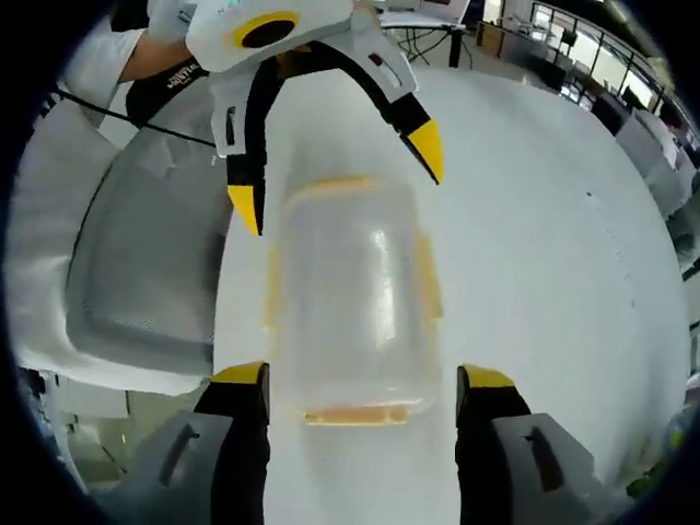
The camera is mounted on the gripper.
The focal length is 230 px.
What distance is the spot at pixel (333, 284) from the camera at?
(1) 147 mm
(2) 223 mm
2
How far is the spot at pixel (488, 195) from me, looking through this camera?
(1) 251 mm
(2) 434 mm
1
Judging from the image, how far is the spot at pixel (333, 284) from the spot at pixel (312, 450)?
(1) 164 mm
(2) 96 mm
1
